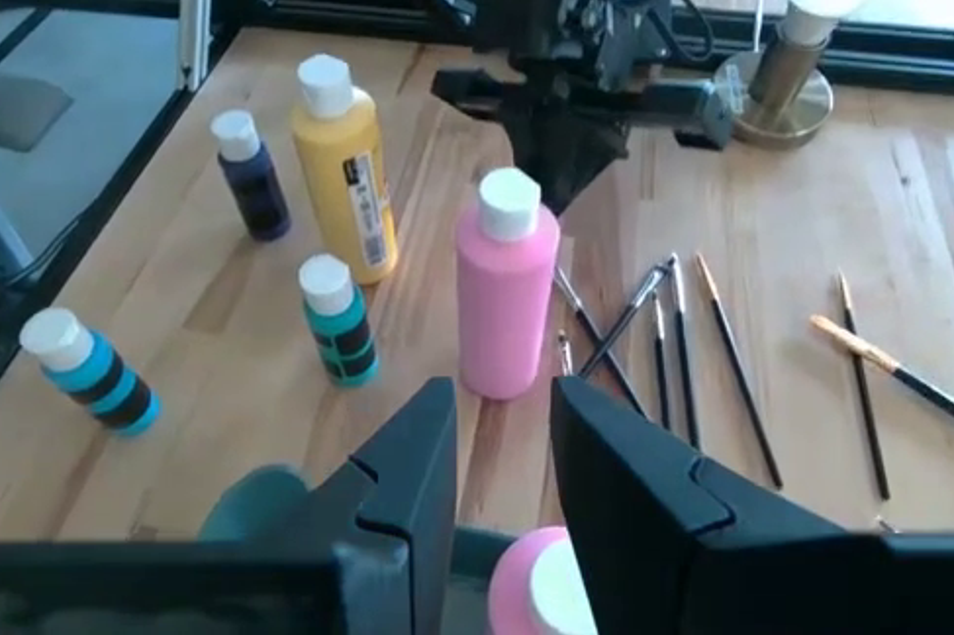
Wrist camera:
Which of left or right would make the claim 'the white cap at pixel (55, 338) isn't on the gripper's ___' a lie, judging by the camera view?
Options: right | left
left
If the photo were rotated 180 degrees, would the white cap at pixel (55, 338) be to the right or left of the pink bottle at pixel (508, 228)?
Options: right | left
right
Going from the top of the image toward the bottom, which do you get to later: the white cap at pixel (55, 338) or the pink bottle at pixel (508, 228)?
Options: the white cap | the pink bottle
the white cap
